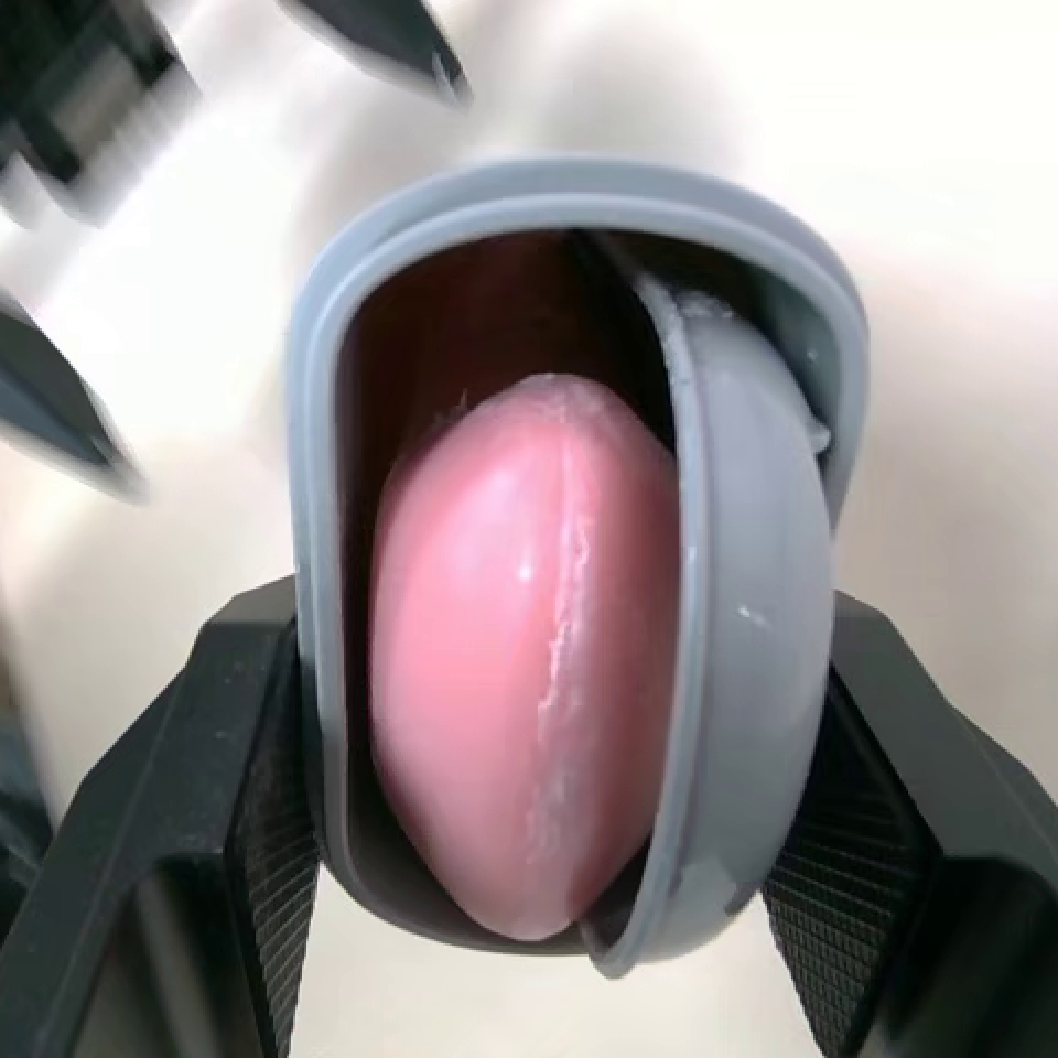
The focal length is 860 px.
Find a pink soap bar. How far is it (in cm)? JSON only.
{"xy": [523, 649], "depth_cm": 5.6}
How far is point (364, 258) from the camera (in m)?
0.058
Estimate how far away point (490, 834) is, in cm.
6.1
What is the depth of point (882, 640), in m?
0.069
